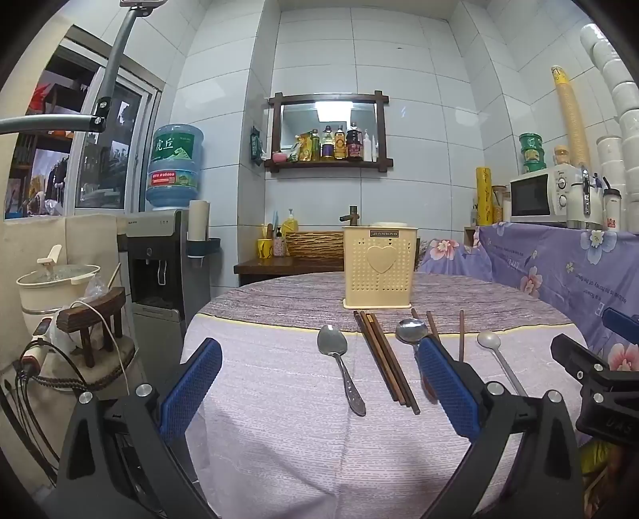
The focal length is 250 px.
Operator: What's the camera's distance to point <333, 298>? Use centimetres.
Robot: 52.9 cm, roughly.
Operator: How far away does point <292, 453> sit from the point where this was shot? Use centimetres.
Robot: Maybe 13.6 cm.
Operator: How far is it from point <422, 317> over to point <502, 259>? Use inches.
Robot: I'd say 35.7 in.
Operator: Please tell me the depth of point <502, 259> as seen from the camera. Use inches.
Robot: Point <502, 259> sits about 37.6 in away.
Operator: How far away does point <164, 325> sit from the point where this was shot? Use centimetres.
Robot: I'd estimate 89.3 cm.
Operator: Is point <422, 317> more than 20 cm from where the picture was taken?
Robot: yes
